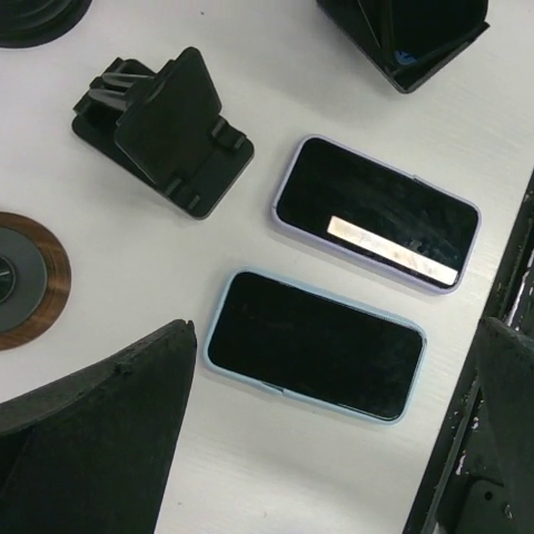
The lateral correction needed for the black folding phone stand at 150,121 is to the left.
Taken left-right from the claw, the copper-rimmed disc at 12,338 is located 215 millimetres left.
